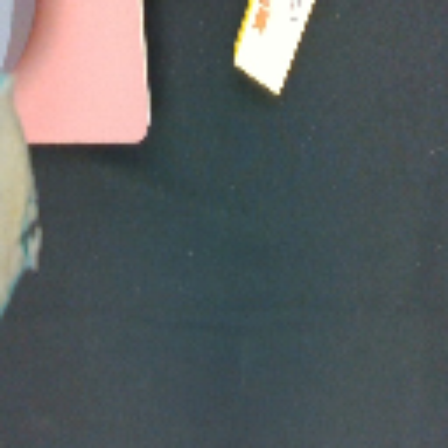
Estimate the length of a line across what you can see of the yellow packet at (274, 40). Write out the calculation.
Real size ≈ 3.4 cm
Edges: (242, 29), (295, 48)
Size in pixels = √((295 - 242)² + (48 - 29)²) = 56 px
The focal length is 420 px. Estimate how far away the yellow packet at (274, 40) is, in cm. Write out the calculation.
Distance from the camera = focal length · real size / size in pixels = 420 · 3.4 / 56 = 25.5 cm
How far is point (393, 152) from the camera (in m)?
0.305
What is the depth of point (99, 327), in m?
0.340
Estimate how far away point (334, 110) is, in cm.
29.5
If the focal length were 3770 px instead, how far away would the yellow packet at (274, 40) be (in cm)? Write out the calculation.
Distance from the camera = focal length · real size / size in pixels = 3770 · 3.4 / 56 = 228.9 cm
